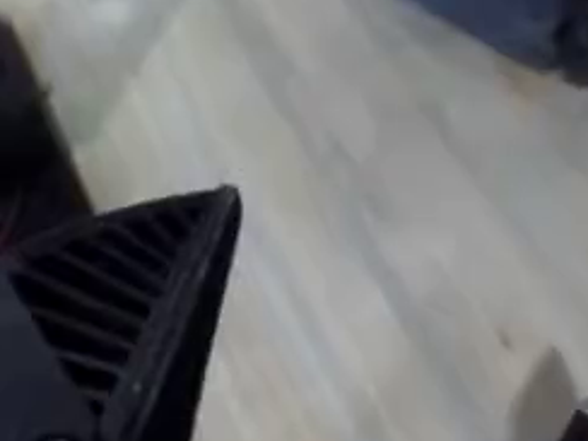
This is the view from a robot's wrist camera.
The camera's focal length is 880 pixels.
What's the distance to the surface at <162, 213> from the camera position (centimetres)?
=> 17.3 cm.
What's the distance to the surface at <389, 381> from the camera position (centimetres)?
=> 43.3 cm.
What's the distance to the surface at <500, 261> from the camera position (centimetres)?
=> 41.7 cm.
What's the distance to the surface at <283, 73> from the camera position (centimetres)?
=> 50.4 cm.
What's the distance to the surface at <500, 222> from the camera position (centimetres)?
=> 42.1 cm.
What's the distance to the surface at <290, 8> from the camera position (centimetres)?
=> 51.2 cm.
